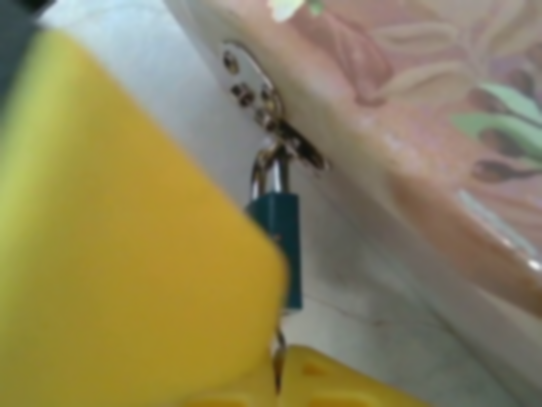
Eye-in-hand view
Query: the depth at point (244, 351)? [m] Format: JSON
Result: {"answer_m": 0.051}
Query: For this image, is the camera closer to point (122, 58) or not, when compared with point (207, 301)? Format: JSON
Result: {"answer": false}
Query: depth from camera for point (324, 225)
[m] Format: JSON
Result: {"answer_m": 0.152}
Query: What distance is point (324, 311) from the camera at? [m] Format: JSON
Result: {"answer_m": 0.137}
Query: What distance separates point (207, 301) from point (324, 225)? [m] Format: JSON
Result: {"answer_m": 0.110}
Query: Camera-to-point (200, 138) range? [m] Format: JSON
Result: {"answer_m": 0.199}
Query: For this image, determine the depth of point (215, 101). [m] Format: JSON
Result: {"answer_m": 0.208}
